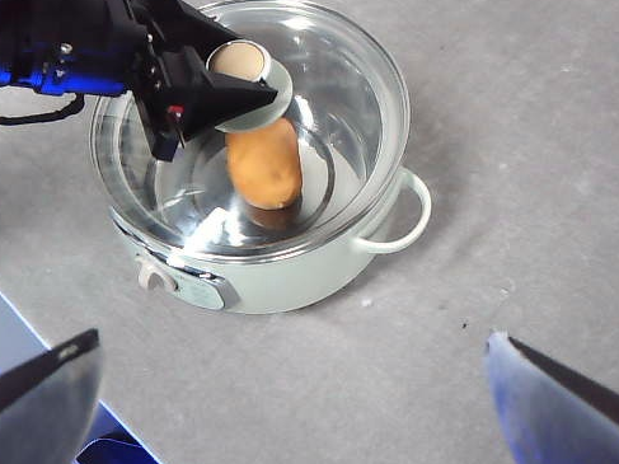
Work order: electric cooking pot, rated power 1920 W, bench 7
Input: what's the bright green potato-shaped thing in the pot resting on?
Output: It's orange-brown, not green, and it's resting on the bottom of the pot.
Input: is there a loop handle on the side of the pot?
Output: Yes, a loop handle sticks out from its right side.
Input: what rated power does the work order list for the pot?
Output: 1920 W
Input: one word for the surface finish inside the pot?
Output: Shiny
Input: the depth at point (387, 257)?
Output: 53.4 cm.
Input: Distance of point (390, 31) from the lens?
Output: 64.4 cm.
